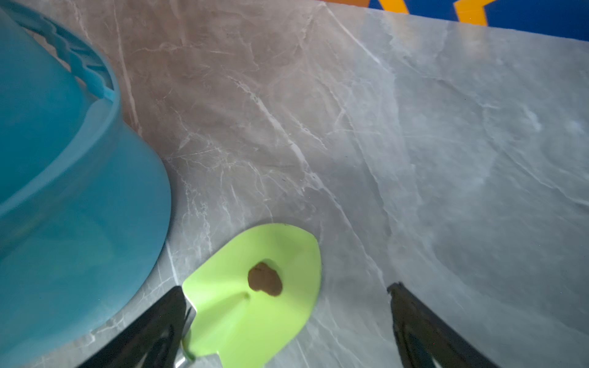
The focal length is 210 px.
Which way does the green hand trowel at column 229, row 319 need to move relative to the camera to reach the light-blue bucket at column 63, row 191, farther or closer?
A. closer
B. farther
A.
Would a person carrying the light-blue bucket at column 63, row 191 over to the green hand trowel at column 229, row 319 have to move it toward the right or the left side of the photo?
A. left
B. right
B.
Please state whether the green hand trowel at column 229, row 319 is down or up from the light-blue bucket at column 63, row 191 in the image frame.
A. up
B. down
B.
